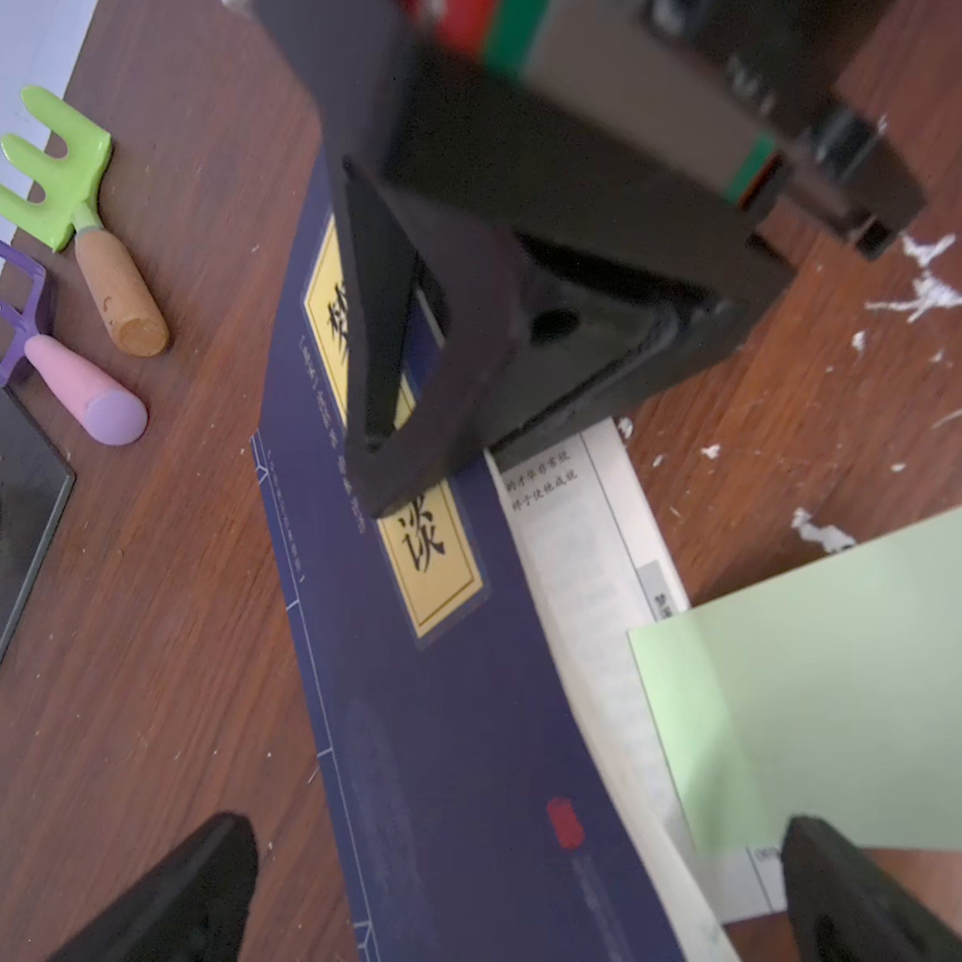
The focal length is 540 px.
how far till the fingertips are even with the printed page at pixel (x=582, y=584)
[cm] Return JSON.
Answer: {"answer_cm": 6.5}
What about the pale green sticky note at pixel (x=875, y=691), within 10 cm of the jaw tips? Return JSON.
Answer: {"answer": true}
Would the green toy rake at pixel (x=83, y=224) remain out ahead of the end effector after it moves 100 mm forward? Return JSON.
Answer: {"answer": true}
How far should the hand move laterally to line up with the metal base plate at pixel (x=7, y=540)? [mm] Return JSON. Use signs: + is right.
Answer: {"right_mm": -305}
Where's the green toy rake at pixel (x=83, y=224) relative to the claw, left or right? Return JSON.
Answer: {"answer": "left"}
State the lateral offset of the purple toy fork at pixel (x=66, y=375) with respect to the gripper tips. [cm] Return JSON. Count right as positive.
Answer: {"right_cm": -22.2}
